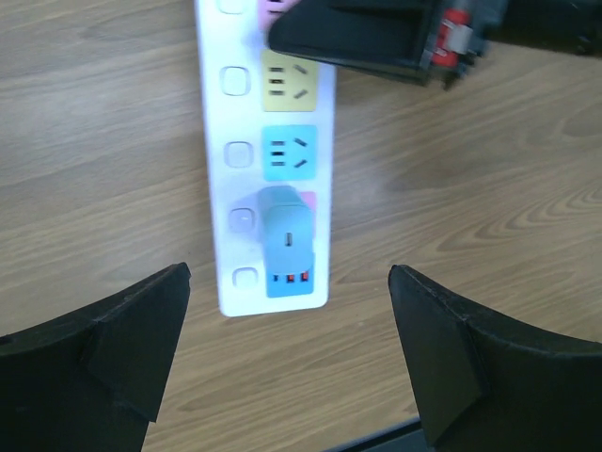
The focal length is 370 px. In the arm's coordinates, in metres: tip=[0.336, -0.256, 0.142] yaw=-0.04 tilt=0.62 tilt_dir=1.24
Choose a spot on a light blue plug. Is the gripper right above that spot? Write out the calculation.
Light blue plug: pixel (287, 218)
Going straight down, the gripper lands at: (272, 232)
Offset right in the image ≈ 0.009 m
Offset up in the image ≈ 0.007 m
Image right, in the arm's axes = (cos(yaw), sin(yaw)) = (cos(-0.04), sin(-0.04)) = (0.999, -0.040)
Image up, in the arm's axes = (-sin(yaw), cos(yaw)) = (0.040, 0.999)
Move = offset right × image right + offset up × image up = 0.009 × (0.999, -0.040) + 0.007 × (0.040, 0.999) = (0.009, 0.007) m
Target = tip + move = (0.336, -0.256) + (0.009, 0.007) = (0.345, -0.249) m
Distance to move = √(0.009² + 0.007²) = 0.011 m
Lined up (within 0.02 m)? 0.011 < 0.02, so yes
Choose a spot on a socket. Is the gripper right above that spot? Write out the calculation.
Socket: pixel (289, 146)
Going straight down, the gripper lands at: (272, 232)
Offset right in the image ≈ 0.017 m
Offset up in the image ≈ 0.043 m
Image right, in the arm's axes = (cos(yaw), sin(yaw)) = (cos(-0.04), sin(-0.04)) = (0.999, -0.040)
Image up, in the arm's axes = (-sin(yaw), cos(yaw)) = (0.040, 0.999)
Move = offset right × image right + offset up × image up = 0.017 × (0.999, -0.040) + 0.043 × (0.040, 0.999) = (0.019, 0.042) m
Target = tip + move = (0.336, -0.256) + (0.019, 0.042) = (0.355, -0.214) m
Distance to move = √(0.019² + 0.042²) = 0.046 m
Lined up (within 0.02 m)? 0.046 ≥ 0.02, so no
